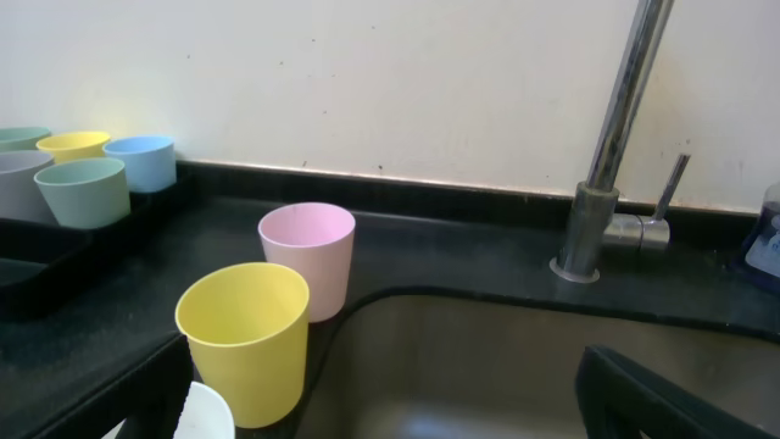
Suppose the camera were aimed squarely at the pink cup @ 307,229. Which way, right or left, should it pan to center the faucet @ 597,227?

Right

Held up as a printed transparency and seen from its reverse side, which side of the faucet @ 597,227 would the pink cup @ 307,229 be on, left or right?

Right

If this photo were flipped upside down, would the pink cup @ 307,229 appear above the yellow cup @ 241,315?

No

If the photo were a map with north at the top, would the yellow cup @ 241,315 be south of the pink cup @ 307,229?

Yes

